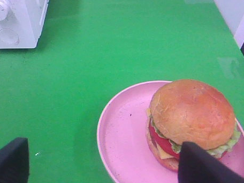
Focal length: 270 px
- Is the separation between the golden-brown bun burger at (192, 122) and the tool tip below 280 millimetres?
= Yes.
